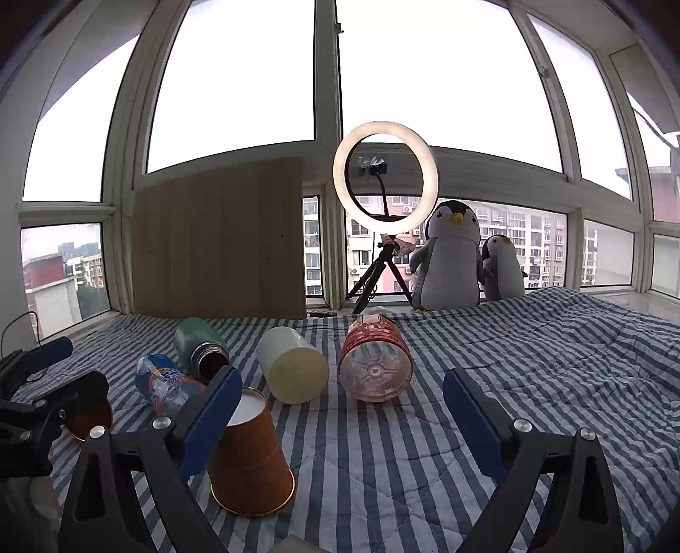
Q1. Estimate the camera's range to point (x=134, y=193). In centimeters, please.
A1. Around 60.1cm.

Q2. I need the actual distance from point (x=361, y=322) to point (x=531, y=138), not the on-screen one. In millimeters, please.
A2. It comes to 946mm.

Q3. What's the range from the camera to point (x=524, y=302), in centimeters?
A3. Point (x=524, y=302) sits about 55.2cm away.

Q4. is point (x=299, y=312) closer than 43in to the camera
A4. Yes.

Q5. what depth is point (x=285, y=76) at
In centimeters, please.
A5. I'd estimate 58.2cm.

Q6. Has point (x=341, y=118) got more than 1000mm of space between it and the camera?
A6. No.

